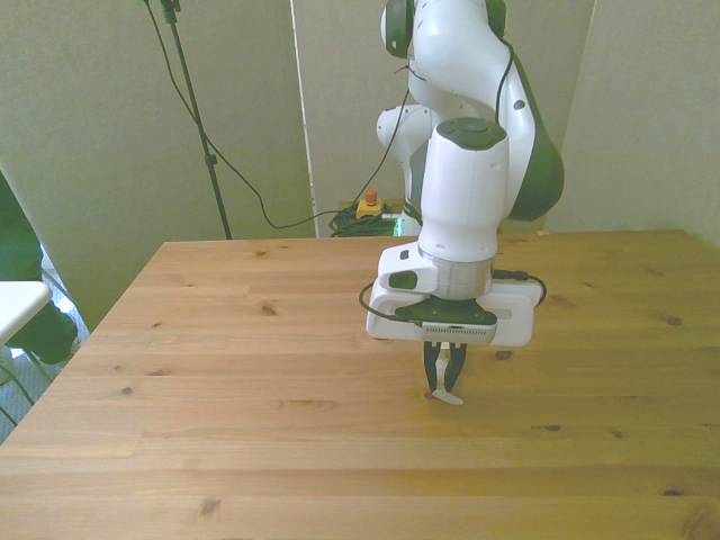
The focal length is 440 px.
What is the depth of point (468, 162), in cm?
40.9
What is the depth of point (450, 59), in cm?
59.2
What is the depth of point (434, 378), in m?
0.57
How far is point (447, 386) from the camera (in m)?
0.58
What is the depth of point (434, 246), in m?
0.46
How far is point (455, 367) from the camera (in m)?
0.56
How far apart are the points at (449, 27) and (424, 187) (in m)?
0.27
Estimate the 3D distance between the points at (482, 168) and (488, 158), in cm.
1.1
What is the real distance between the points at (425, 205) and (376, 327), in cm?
16.7
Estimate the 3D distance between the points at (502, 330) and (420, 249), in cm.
14.2
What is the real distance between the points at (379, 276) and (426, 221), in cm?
8.1
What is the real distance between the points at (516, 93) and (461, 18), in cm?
13.1
